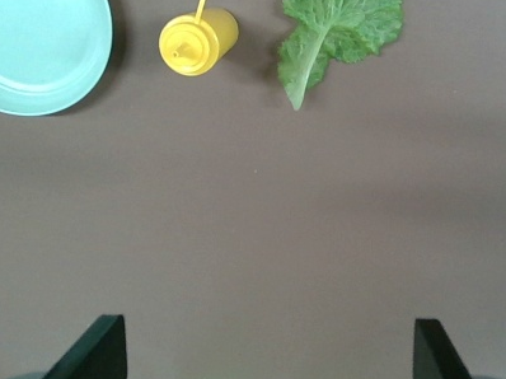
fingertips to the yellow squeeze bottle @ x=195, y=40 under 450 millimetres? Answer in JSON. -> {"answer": true}
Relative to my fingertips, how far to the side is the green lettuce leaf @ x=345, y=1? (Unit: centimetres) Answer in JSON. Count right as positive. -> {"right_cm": 5}
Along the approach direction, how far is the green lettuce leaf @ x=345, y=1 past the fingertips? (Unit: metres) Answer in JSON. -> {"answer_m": 0.36}
